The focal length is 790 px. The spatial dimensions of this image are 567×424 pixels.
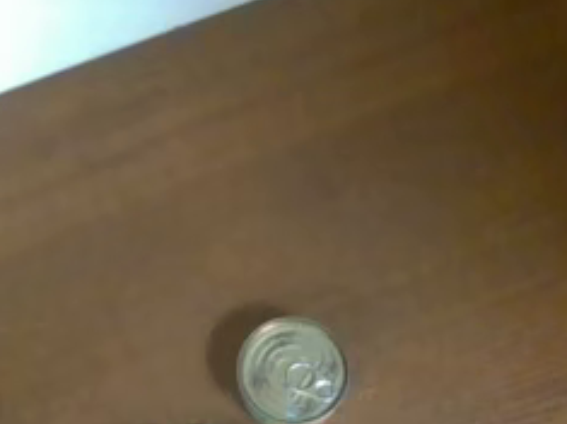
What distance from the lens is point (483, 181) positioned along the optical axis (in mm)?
640

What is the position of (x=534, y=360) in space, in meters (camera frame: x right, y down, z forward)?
(0.173, 0.105, 0.574)

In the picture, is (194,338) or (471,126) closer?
(194,338)

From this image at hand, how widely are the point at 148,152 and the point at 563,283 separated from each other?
33.0 cm

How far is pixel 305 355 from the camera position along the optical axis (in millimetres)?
535

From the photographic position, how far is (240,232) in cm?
61.2

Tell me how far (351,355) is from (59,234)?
244mm

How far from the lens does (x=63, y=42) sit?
2.152 ft

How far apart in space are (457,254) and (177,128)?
0.797ft

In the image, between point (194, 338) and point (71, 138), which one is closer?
point (194, 338)

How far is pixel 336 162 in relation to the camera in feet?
2.11

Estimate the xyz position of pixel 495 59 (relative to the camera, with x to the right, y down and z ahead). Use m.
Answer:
(0.171, -0.124, 0.695)

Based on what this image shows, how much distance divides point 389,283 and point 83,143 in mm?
273

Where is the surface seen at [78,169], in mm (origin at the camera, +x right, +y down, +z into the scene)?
(-169, -35, 633)

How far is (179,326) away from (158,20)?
0.907 ft

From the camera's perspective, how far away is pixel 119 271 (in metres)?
0.59

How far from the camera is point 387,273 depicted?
0.60m

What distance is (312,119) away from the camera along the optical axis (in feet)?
2.17

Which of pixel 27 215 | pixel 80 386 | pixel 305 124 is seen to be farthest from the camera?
pixel 305 124

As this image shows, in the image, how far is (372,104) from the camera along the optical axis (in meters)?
0.67

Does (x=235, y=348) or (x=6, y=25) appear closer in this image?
(x=235, y=348)

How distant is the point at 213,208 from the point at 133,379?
0.15 meters

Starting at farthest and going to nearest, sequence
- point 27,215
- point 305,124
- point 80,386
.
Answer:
point 305,124 → point 27,215 → point 80,386
